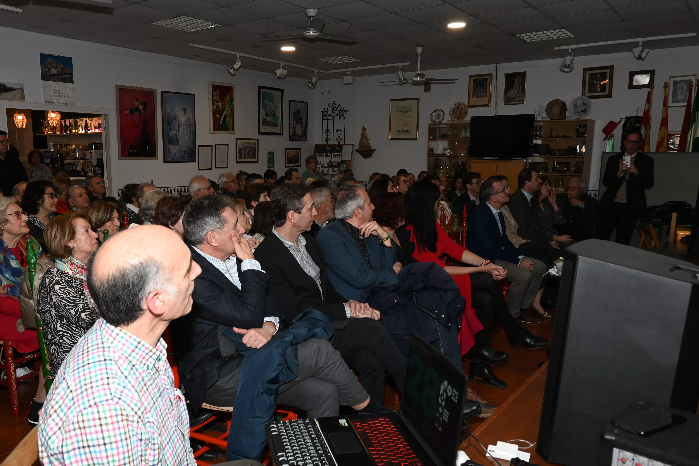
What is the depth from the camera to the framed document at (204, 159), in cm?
916.6
